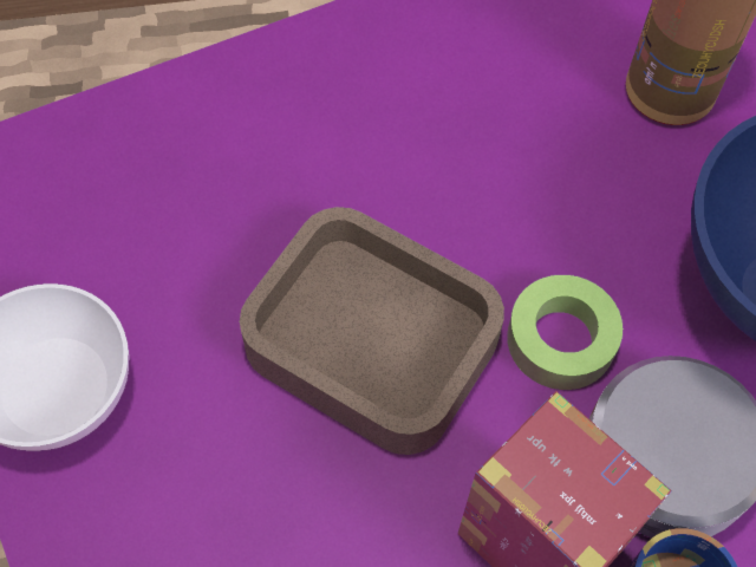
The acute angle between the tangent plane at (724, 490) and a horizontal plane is 0 deg.
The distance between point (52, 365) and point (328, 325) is 0.14 m.
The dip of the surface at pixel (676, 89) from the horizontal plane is 90 deg.
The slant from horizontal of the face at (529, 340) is 0 deg.
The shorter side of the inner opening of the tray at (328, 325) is 0.08 m.
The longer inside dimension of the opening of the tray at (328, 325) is 0.10 m.
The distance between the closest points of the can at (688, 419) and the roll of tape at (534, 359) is 0.01 m.
